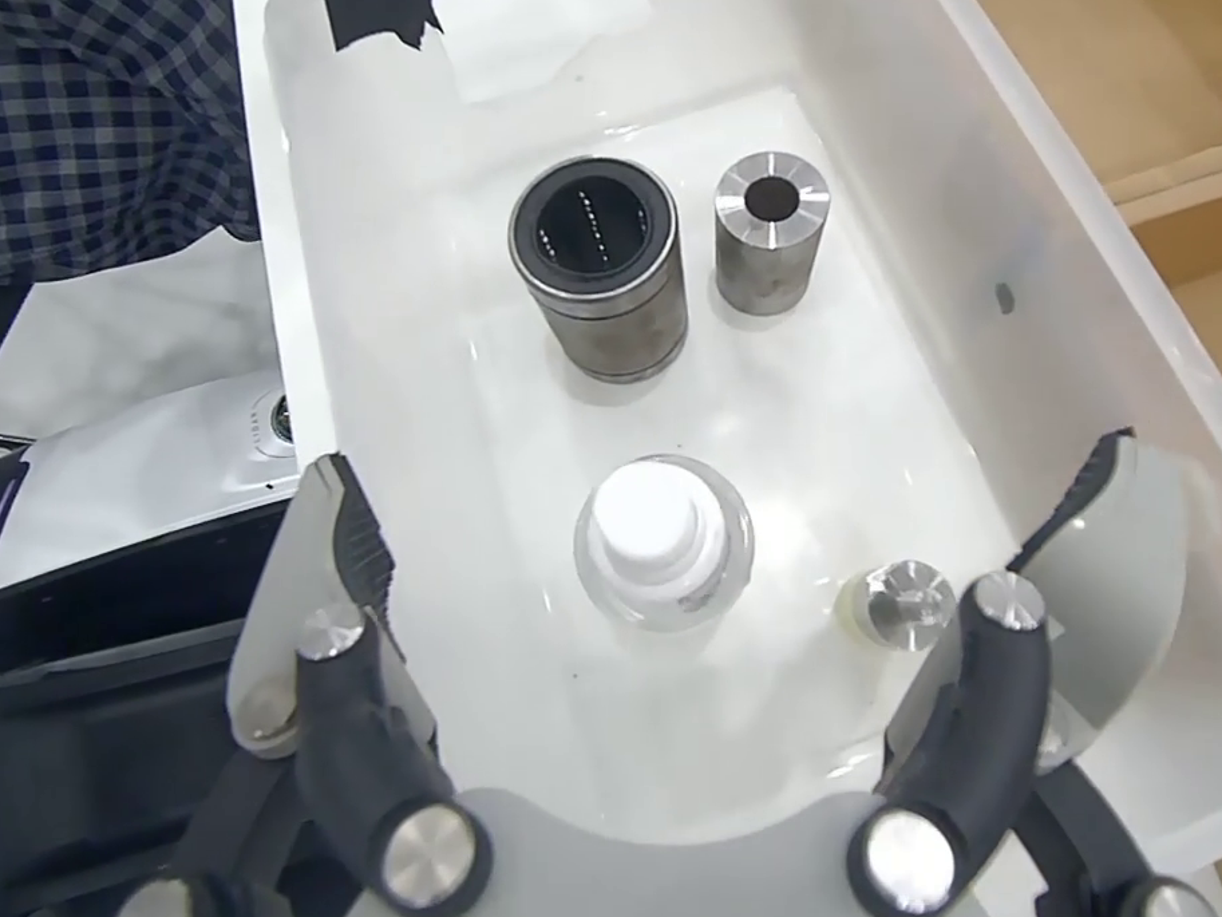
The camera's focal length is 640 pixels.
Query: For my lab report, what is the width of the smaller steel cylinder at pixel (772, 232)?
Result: I'd say 3.6 cm.
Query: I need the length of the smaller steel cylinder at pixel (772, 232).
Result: It comes to about 5.9 cm.
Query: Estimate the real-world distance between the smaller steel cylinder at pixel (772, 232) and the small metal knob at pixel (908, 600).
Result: Looks like 12.1 cm.
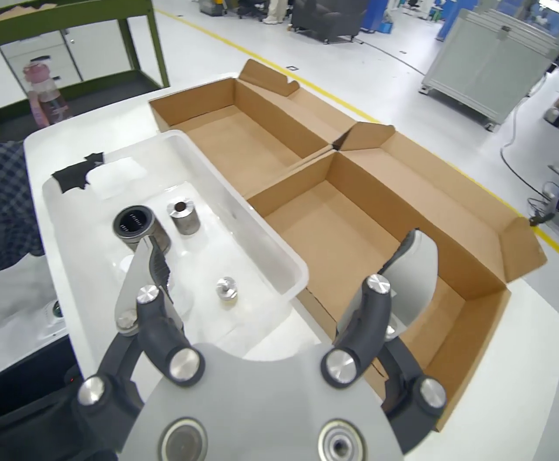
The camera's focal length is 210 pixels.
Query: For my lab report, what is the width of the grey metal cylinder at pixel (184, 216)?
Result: I'd say 3.6 cm.
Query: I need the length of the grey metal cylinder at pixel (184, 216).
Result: It comes to about 5.7 cm.
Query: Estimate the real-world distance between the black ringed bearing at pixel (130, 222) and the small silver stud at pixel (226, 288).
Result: Looks like 15.8 cm.
